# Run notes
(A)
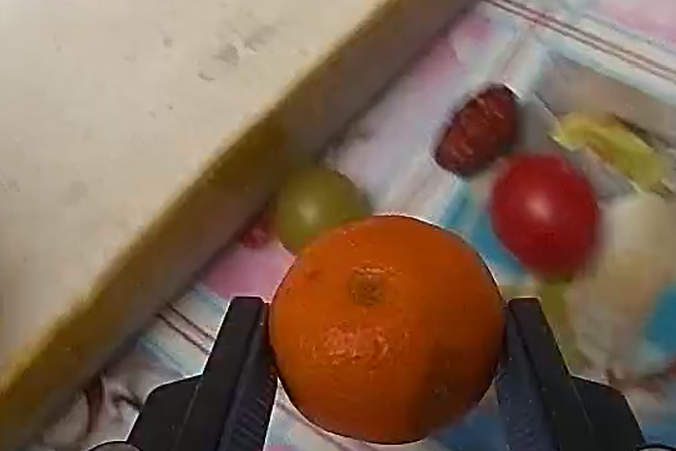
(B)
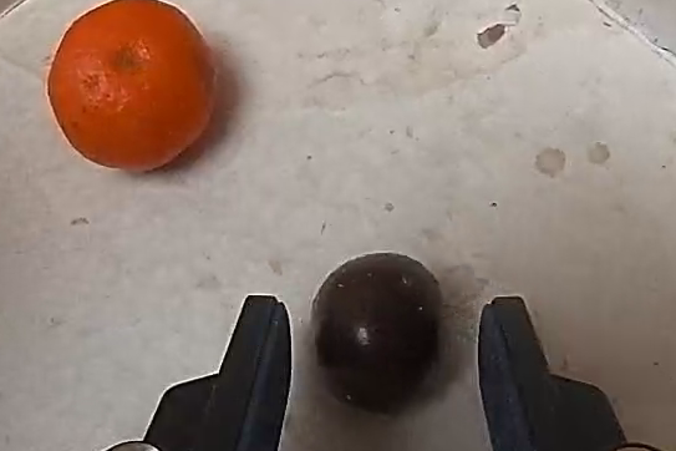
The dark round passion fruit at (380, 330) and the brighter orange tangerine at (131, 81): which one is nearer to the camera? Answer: the dark round passion fruit
